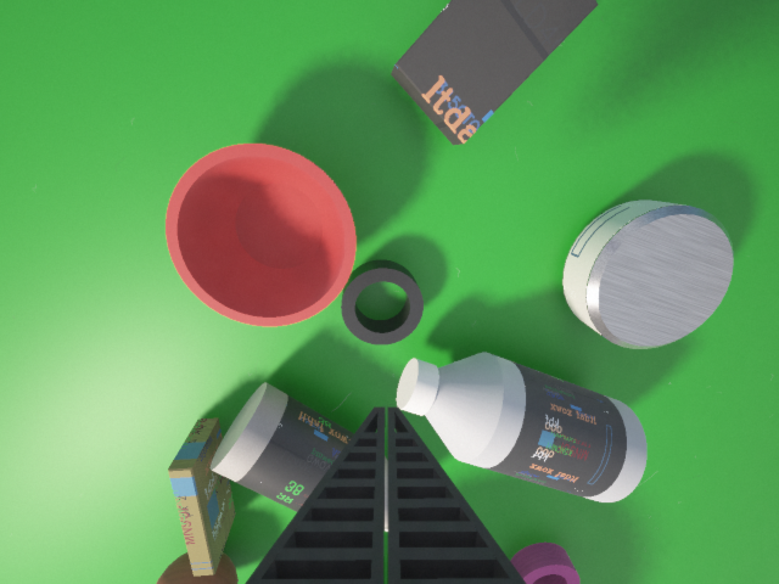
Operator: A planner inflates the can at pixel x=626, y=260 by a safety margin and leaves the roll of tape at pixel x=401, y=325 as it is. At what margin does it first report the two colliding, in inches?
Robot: 3.6
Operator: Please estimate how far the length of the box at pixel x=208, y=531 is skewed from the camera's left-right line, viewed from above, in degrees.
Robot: 90
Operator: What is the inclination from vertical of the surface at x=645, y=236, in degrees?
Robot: 90
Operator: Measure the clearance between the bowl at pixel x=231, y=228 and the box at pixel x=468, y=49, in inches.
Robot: 2.3
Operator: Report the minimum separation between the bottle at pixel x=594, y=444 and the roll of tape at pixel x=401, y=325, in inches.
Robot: 0.5
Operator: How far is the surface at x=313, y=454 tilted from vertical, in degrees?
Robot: 41
